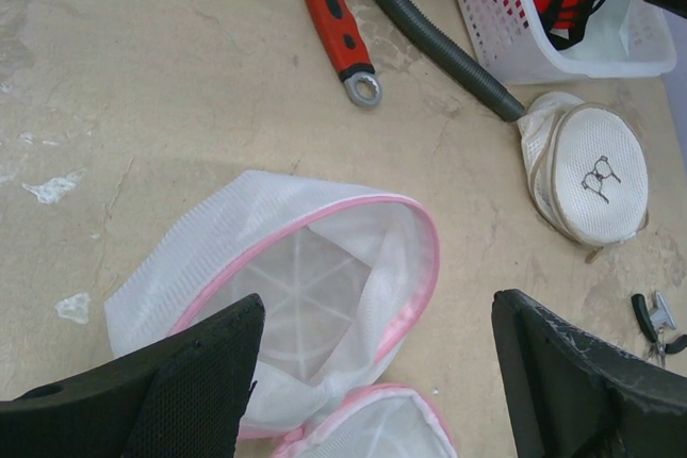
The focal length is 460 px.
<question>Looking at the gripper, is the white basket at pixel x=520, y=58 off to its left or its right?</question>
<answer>right</answer>
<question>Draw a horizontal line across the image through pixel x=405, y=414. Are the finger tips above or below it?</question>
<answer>above</answer>
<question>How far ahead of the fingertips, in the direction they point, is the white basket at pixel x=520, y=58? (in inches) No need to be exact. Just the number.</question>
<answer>13</answer>
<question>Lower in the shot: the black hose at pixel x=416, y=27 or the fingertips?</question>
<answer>the fingertips</answer>
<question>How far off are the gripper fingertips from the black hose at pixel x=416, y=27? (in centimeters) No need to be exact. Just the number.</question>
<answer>35</answer>
